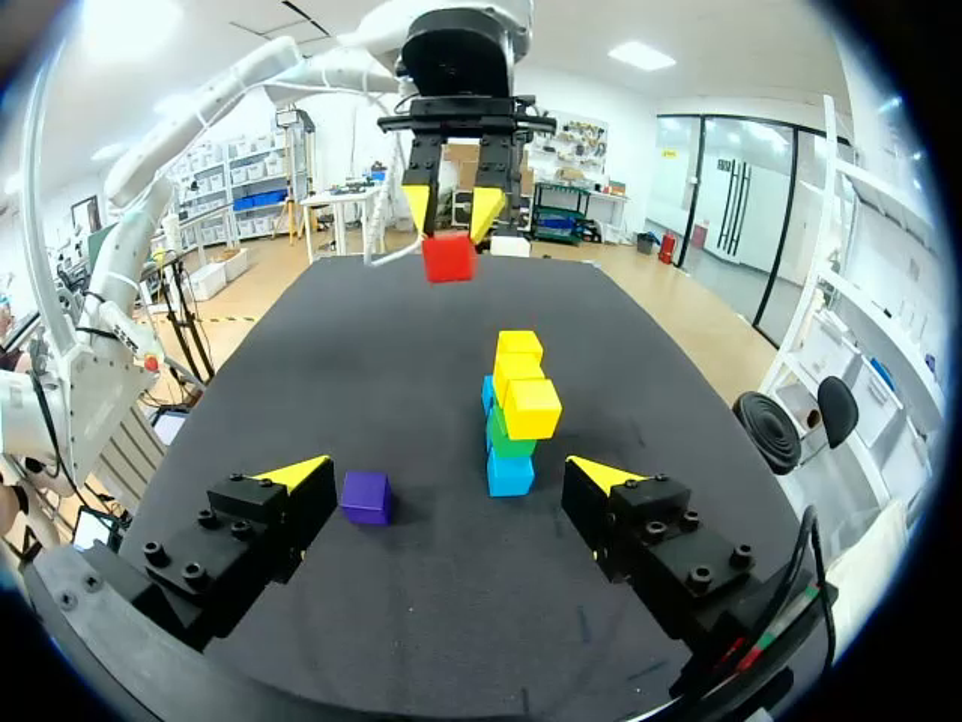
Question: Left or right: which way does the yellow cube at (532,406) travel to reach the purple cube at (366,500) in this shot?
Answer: left

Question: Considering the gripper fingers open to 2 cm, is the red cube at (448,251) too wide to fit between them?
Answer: yes

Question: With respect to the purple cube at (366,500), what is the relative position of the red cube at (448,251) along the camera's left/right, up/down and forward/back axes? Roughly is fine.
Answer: 6 cm right, 16 cm up, 1 cm forward

